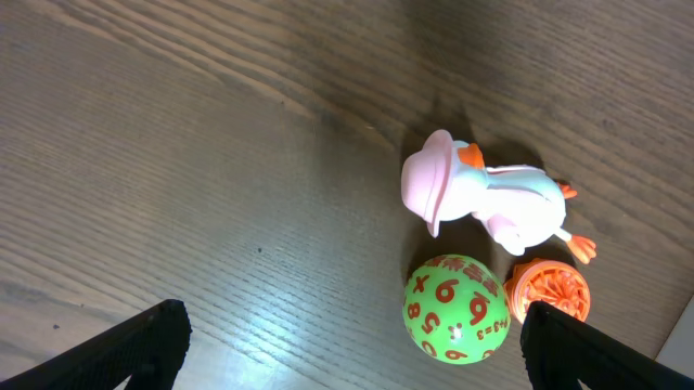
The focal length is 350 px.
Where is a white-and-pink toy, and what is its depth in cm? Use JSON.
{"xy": [510, 195], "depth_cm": 21.7}
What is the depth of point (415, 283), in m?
0.220
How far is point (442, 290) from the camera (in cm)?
20.3
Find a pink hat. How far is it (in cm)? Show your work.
Pixel: (427, 177)
Endpoints: (417, 213), (438, 130)
Span in pixels = √((438 - 417)² + (213 - 130)²) = 86 px
Physical span ≈ 5.5 cm
Depth = focal length × physical span / span in pixels = 350 × 5.5 / 86 = 22.4 cm
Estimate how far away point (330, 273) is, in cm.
25.9
